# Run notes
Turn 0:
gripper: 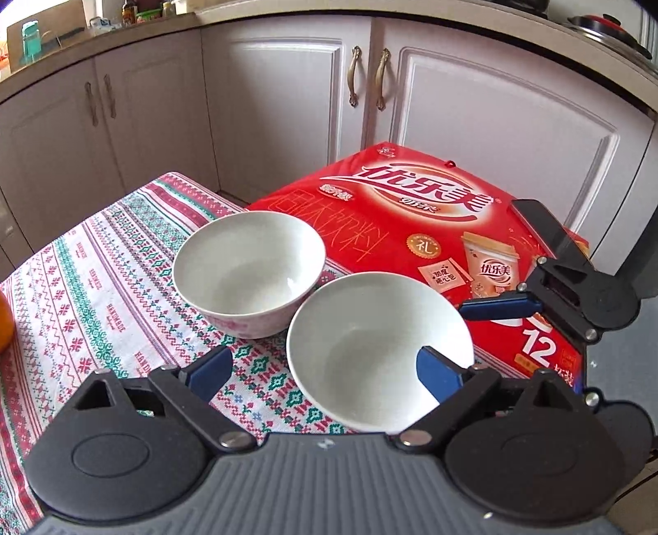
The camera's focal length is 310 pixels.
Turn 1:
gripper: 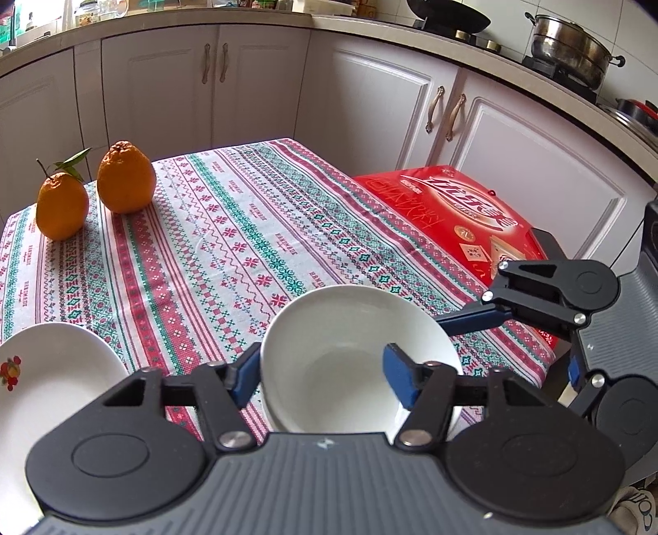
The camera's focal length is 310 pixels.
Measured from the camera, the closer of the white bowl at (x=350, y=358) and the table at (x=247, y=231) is the white bowl.
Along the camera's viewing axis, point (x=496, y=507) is 3 centimeters out.
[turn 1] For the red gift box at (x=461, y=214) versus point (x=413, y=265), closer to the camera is point (x=413, y=265).
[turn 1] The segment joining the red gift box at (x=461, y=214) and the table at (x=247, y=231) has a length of 37 centimeters.
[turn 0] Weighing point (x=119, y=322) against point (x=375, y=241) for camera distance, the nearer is point (x=119, y=322).
